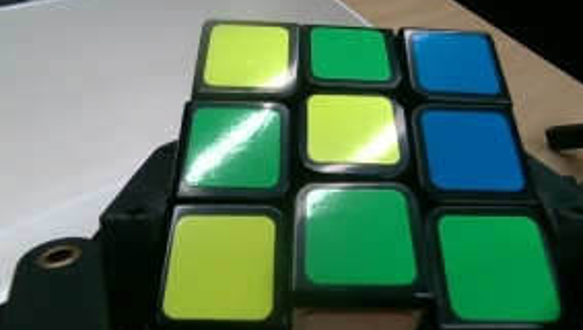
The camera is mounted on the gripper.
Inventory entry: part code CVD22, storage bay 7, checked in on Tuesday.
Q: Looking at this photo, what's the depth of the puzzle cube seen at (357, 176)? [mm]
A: The picture puts the puzzle cube seen at (357, 176) at a depth of 75 millimetres.
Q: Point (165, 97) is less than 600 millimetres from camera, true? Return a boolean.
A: True
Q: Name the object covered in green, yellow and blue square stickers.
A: It is a puzzle cube, like a Rubik's Cube.
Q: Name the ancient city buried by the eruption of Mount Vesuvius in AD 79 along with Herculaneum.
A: Pompeii
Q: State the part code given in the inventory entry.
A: The part code is CVD22.
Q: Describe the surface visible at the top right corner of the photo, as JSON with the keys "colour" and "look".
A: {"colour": "light brown", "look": "wood-like"}
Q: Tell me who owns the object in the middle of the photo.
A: Can't tell from the photo.
